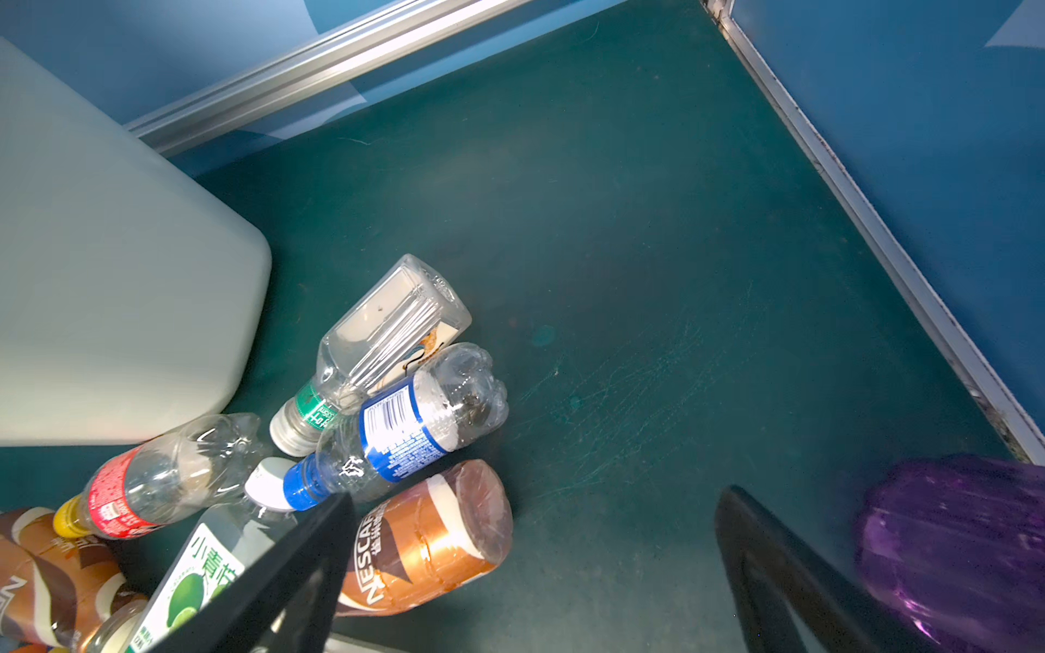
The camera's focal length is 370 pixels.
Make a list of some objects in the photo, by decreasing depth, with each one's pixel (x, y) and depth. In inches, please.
1. plastic bottle with red label: [201, 463], 10.0 in
2. green lime juice bottle: [227, 538], 9.5 in
3. plastic bottle with blue label: [454, 399], 8.9 in
4. brown Nescafe bottle: [452, 528], 7.6 in

